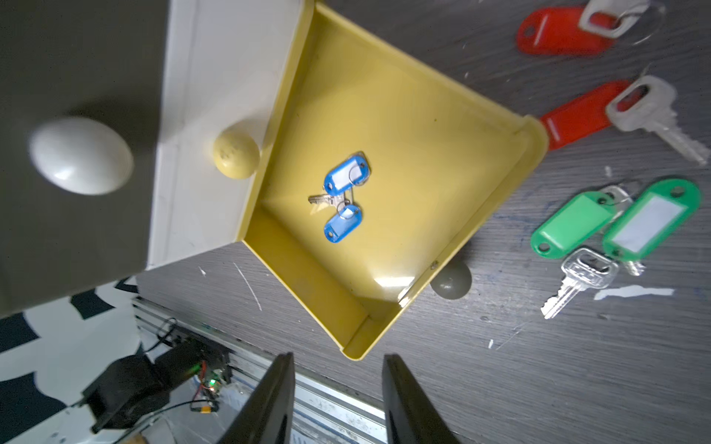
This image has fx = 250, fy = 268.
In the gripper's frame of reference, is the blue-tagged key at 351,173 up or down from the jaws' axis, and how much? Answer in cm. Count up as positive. 2.4
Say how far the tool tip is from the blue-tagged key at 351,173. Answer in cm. 16.5
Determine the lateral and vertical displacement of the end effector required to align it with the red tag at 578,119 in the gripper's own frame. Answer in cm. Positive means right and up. 13.9, 7.4
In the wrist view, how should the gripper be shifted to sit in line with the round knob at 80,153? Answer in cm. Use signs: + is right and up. -10.5, 6.7
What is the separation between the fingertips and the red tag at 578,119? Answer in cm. 18.5
